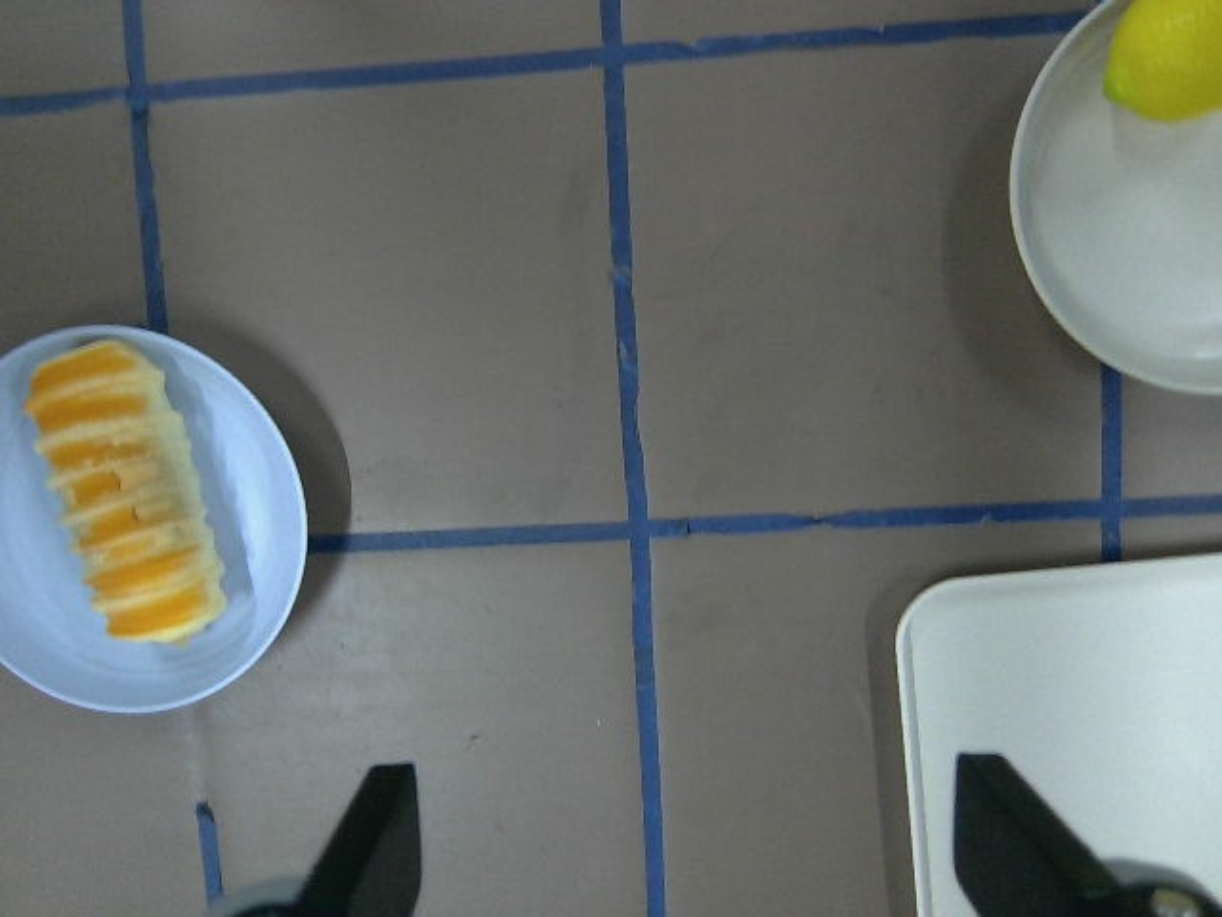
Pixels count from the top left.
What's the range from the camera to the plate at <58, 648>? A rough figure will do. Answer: 481 millimeters, roughly.
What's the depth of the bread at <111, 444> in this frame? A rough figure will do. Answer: I'd say 426 millimeters.
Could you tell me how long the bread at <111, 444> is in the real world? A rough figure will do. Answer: Maybe 151 millimeters.
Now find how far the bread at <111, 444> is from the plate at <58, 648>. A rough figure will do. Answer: Around 137 millimeters.
